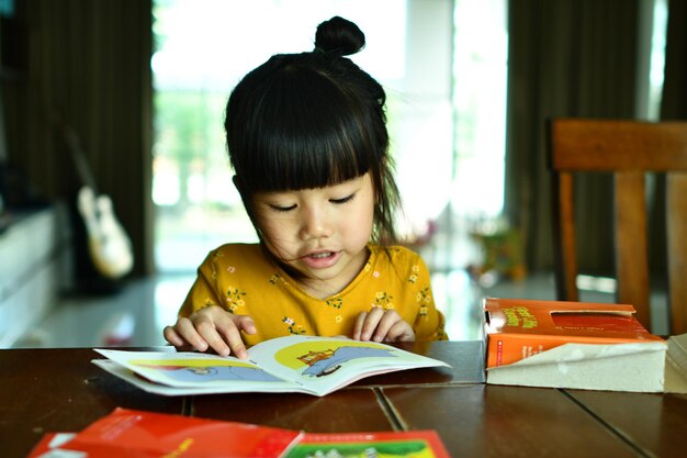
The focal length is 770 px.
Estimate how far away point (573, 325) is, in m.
0.779
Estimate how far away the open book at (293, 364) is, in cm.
74.1
